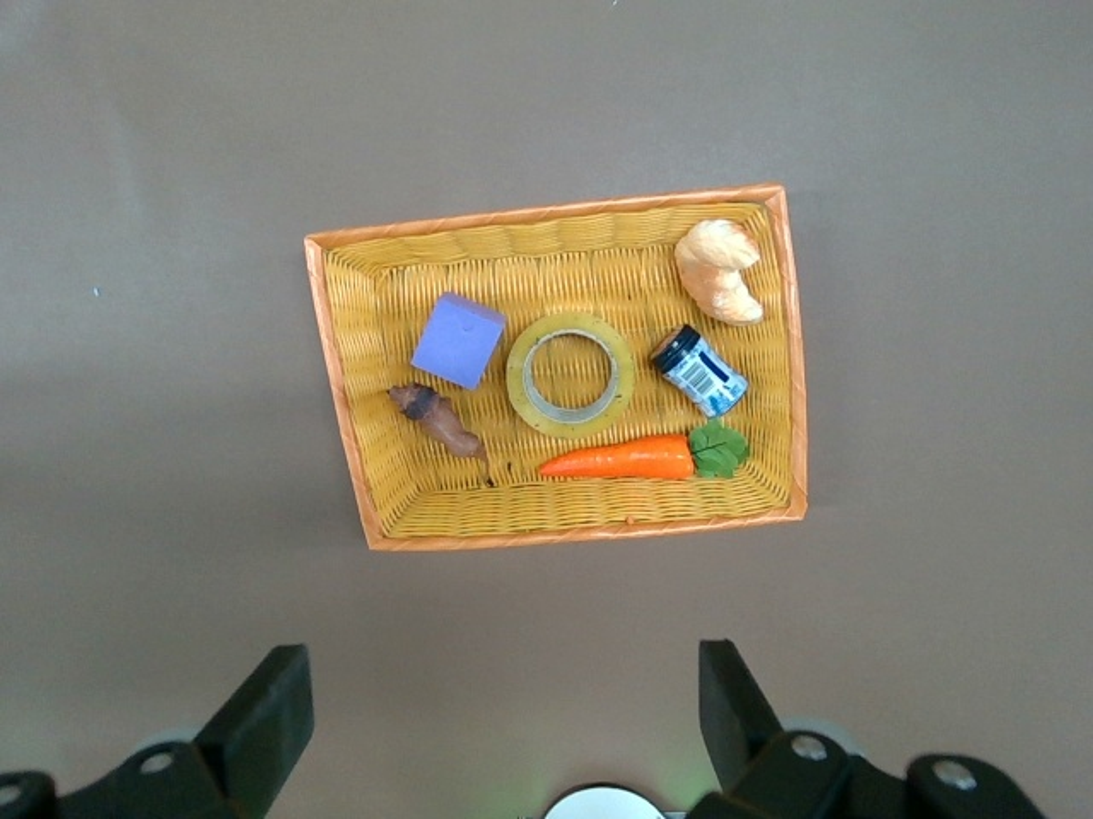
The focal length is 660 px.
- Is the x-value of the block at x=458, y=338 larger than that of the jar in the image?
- No
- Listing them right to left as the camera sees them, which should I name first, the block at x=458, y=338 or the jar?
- The jar
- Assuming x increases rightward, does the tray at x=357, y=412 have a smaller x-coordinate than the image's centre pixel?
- Yes
